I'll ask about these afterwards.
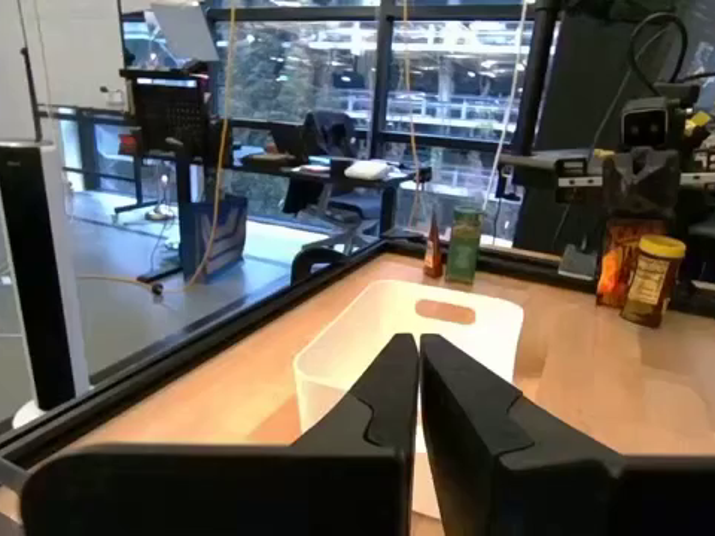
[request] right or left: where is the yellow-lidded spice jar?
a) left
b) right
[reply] b) right
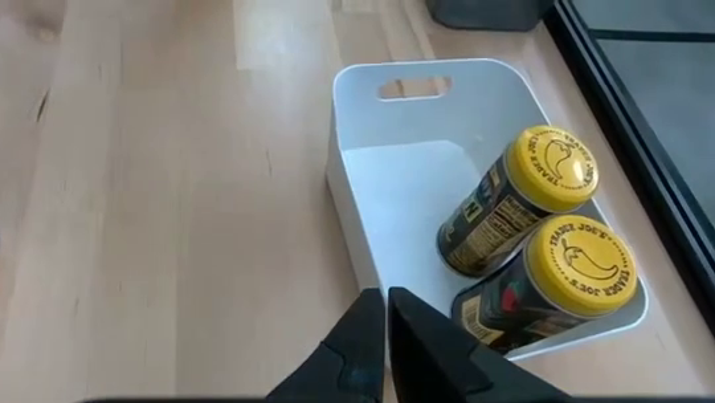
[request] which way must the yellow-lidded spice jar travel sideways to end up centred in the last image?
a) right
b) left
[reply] b) left
